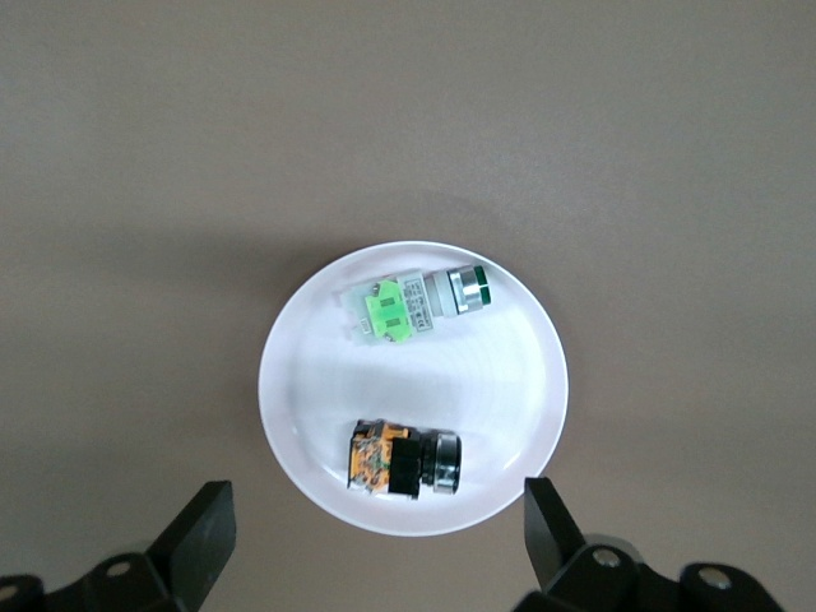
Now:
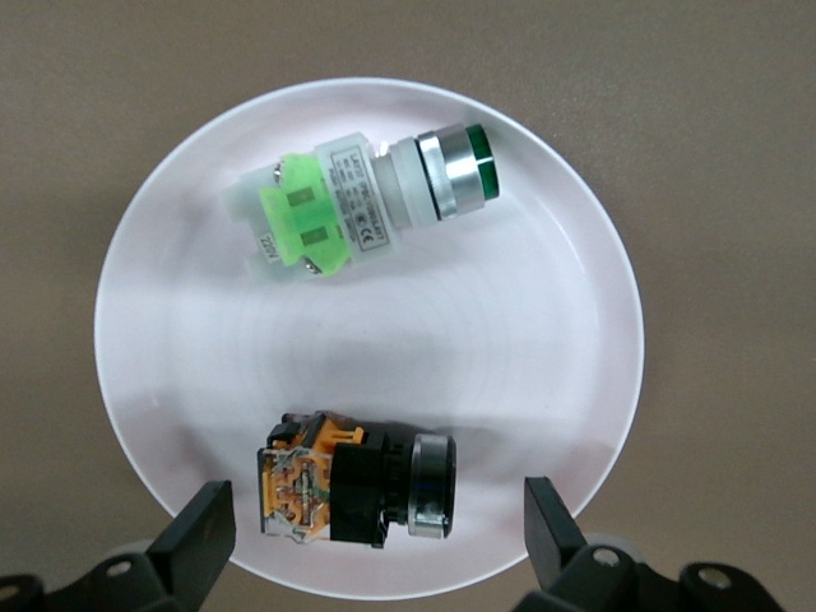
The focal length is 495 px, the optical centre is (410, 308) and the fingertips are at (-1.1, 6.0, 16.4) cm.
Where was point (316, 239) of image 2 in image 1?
[394, 324]
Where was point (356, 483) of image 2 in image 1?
[405, 460]
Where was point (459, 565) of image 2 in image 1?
[460, 513]
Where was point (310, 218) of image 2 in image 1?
[391, 313]
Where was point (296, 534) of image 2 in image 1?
[367, 489]
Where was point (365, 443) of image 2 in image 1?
[409, 437]
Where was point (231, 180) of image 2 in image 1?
[341, 285]
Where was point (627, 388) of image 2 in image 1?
[559, 410]
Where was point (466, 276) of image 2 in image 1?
[470, 343]
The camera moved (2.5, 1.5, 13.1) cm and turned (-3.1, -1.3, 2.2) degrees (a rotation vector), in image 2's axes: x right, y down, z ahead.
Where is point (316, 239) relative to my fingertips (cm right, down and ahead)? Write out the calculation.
In image 1: (394, 324)
Lens distortion: small
Corrected for the turn = (394, 324) rotated by (3.1, 1.3, -2.2) degrees = (405, 298)
Parallax in x = 405 - 316 = 89 px
Pixels from centre = 405 - 410 = -5 px
Depth = (focal length × move right - pixels from centre × move ahead) / parallax = (495 × 2.5 - (-5) × 13.1) / 89 = (1237.5 - (-65.5)) / 89 = 1303 / 89 = 14.6 cm
Right of the camera = (x - centre x) × depth / focal length = (316 - 410) × 14.6 / 495 = -2.8 cm
Down from the camera = (y - centre y) × depth / focal length = (239 - 308) × 14.6 / 495 = -2.0 cm
From the fingertips = (right, down, depth) - fingertips = (-2.8, -2.0, 14.6) - (-1.1, 6.0, 16.4) = (-1.7, -8.0, -1.8) cm
Would the fingertips close on that exact spot? no
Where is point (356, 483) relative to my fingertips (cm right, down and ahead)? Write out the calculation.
In image 1: (405, 460)
Lens distortion: small
Corrected for the turn = (405, 460) rotated by (3.1, 1.3, -2.2) degrees = (421, 431)
Parallax in x = 421 - 356 = 65 px
Pixels from centre = 421 - 410 = 11 px
Depth = (focal length × move right - pixels from centre × move ahead) / parallax = (495 × 2.5 - 11 × 13.1) / 65 = (1237.5 - 144.1) / 65 = 1093.4 / 65 = 16.8 cm
Right of the camera = (x - centre x) × depth / focal length = (356 - 410) × 16.8 / 495 = -1.8 cm
Down from the camera = (y - centre y) × depth / focal length = (483 - 308) × 16.8 / 495 = 5.9 cm
From the fingertips = (right, down, depth) - fingertips = (-1.8, 5.9, 16.8) - (-1.1, 6.0, 16.4) = (-0.7, -0.1, 0.4) cm
Would the fingertips close on that exact spot? maybe
